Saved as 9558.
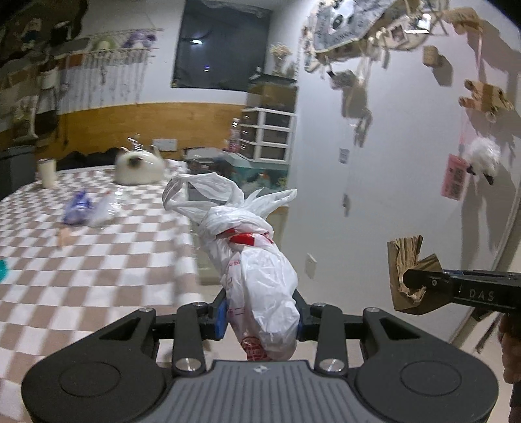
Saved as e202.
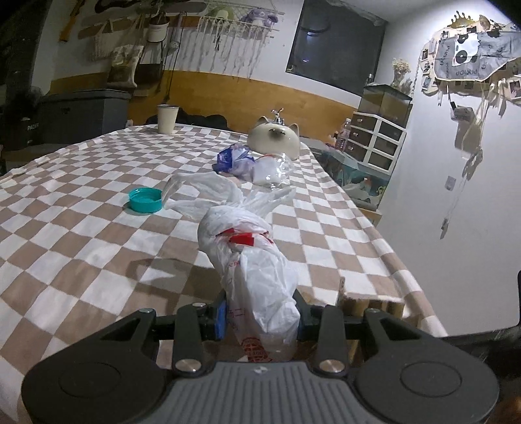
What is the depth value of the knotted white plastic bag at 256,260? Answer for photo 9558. In camera coordinates, the knotted white plastic bag at 256,260 has a depth of 13.0 centimetres.
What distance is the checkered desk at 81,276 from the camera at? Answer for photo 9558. In camera coordinates, the checkered desk at 81,276 has a depth of 26.7 centimetres.
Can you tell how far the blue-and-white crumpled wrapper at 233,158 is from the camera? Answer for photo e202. The range from the camera to the blue-and-white crumpled wrapper at 233,158 is 43.0 centimetres.
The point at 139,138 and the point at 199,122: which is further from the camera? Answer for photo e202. Comparing the point at 139,138 with the point at 199,122, the object at greater depth is the point at 199,122.
